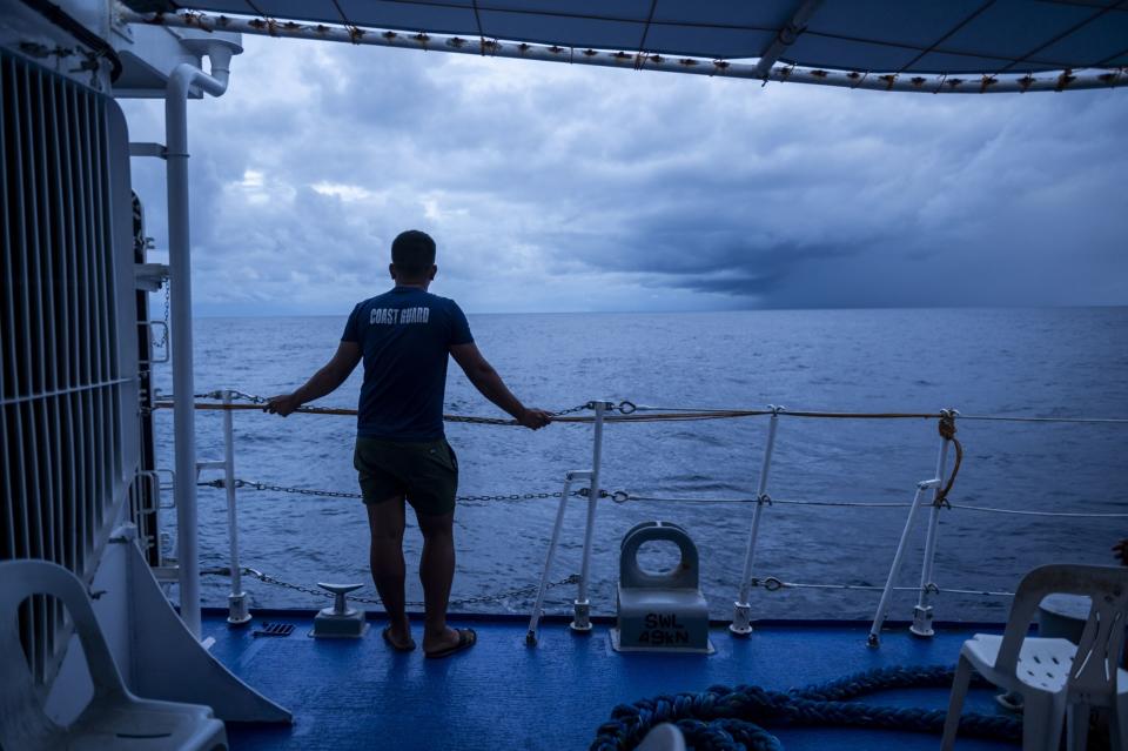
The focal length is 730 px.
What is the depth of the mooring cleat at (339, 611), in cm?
314.6
